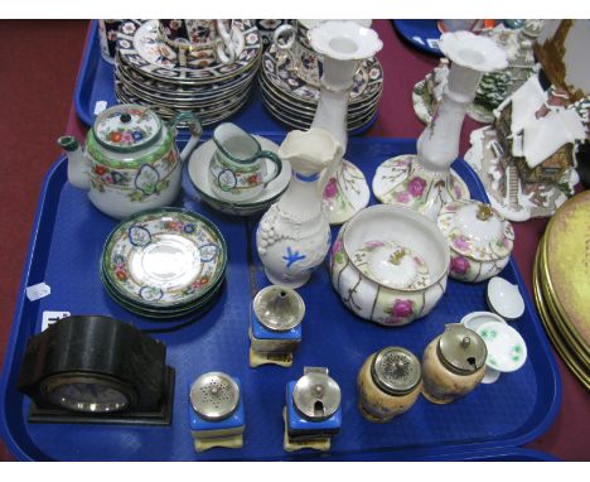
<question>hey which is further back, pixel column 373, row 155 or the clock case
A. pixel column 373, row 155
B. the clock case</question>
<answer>A</answer>
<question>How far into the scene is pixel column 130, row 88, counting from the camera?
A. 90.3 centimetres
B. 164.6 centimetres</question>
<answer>A</answer>
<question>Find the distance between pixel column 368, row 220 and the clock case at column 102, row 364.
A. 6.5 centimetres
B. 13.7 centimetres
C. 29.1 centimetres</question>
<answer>C</answer>
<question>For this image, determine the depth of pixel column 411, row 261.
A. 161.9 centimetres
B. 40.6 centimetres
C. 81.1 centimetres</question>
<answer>C</answer>
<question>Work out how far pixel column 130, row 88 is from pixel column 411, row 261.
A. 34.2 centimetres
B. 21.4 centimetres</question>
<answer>A</answer>
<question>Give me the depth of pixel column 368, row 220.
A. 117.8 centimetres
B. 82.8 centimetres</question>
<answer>B</answer>
